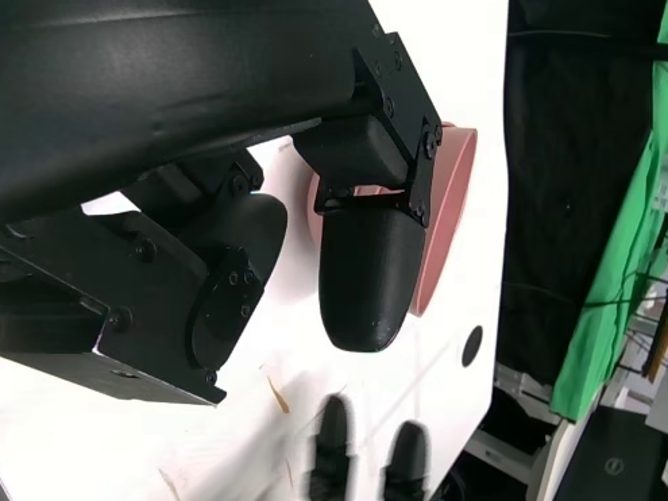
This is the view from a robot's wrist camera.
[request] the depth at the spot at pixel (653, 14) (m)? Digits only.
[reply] 0.754
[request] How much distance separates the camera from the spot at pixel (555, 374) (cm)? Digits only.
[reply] 116.2
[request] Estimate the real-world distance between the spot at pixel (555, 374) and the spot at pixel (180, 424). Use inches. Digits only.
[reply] 40.8
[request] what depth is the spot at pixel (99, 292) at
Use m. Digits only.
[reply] 0.084
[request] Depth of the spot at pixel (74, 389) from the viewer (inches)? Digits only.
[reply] 10.3
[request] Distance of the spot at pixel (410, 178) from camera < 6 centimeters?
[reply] no
